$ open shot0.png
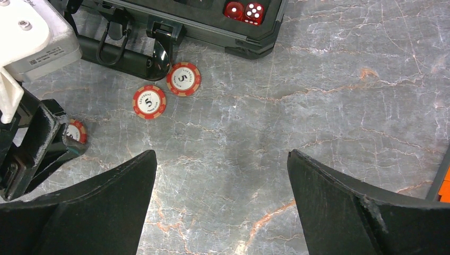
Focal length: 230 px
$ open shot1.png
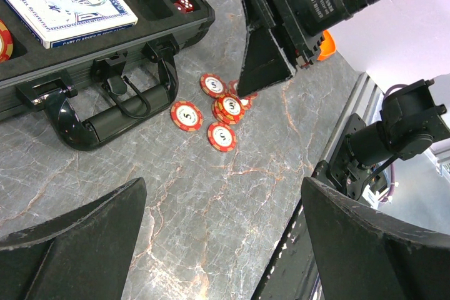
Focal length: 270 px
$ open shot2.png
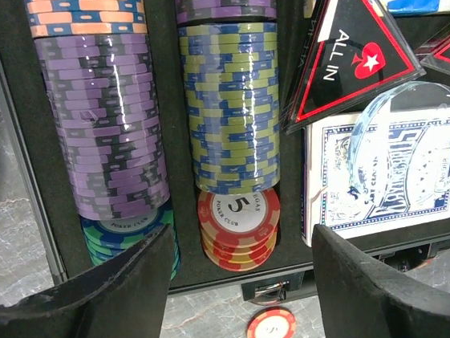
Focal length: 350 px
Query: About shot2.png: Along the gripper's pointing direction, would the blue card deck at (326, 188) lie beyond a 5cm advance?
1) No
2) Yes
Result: 1) No
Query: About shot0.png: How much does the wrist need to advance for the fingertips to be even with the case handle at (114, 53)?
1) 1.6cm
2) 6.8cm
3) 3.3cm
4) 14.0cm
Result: 4) 14.0cm
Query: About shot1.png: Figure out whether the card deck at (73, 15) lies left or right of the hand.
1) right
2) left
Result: 2) left
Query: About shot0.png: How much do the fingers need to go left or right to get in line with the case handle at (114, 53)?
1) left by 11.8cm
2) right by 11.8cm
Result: 1) left by 11.8cm
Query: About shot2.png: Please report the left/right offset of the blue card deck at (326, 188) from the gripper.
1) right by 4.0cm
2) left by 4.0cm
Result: 1) right by 4.0cm
